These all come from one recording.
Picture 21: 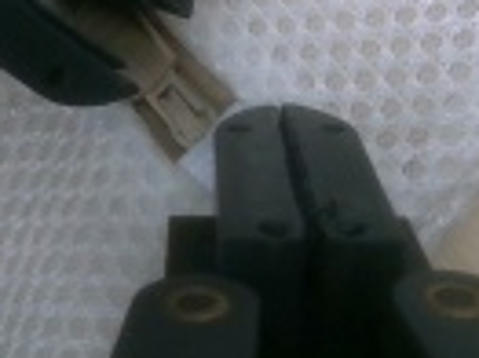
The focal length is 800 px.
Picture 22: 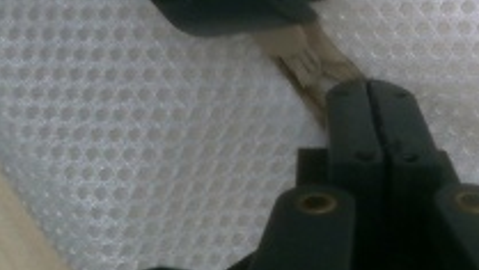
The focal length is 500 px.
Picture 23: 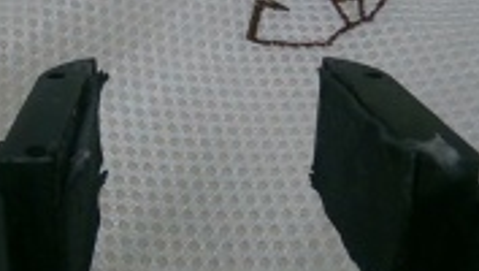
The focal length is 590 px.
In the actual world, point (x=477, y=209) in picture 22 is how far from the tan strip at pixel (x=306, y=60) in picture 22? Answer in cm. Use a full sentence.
Between point (x=477, y=209) in picture 22 and the tan strip at pixel (x=306, y=60) in picture 22, the distance is 4.7 cm.
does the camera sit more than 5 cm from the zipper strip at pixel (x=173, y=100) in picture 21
yes
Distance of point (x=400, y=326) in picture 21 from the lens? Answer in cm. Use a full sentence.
The z-distance from the camera to point (x=400, y=326) in picture 21 is 6.4 cm.
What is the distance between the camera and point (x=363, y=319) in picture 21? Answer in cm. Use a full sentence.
Along the camera's viewing axis, point (x=363, y=319) in picture 21 is 7.2 cm out.
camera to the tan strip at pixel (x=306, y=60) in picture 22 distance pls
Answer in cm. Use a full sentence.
Along the camera's viewing axis, the tan strip at pixel (x=306, y=60) in picture 22 is 9.5 cm out.
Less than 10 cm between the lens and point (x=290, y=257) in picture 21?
yes
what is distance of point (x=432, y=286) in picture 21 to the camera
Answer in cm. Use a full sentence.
From the lens, point (x=432, y=286) in picture 21 is about 6.7 cm away.
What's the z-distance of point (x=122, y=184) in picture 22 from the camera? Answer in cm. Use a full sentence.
Point (x=122, y=184) in picture 22 appears at a camera distance of 10.5 cm.
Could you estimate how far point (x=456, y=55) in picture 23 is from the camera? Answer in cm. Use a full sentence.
Point (x=456, y=55) in picture 23 appears at a camera distance of 19.4 cm.
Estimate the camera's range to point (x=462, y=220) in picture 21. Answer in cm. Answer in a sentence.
The distance from the camera to point (x=462, y=220) in picture 21 comes out to 11.0 cm.
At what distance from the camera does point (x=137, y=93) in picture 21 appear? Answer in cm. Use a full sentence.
The range from the camera to point (x=137, y=93) in picture 21 is 10.3 cm.
